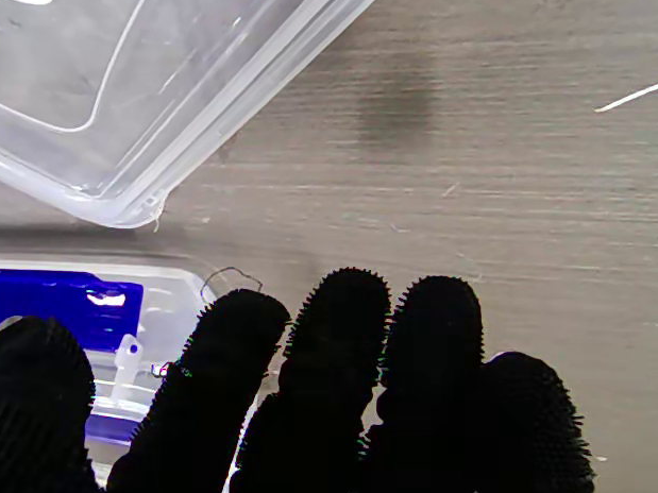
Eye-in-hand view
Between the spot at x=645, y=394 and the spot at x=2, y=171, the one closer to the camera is the spot at x=2, y=171.
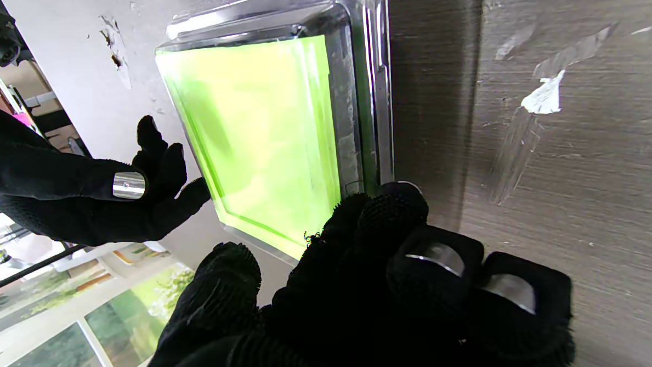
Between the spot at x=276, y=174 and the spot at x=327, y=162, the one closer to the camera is the spot at x=327, y=162.
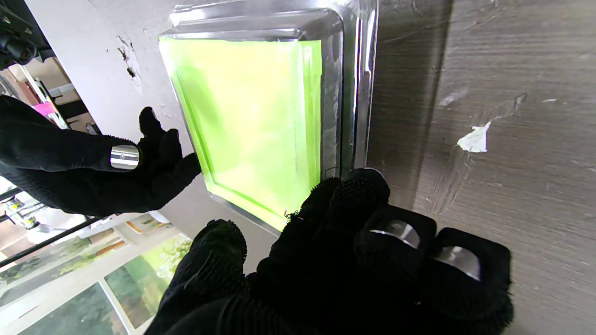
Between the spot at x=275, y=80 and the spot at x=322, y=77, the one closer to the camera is the spot at x=322, y=77.
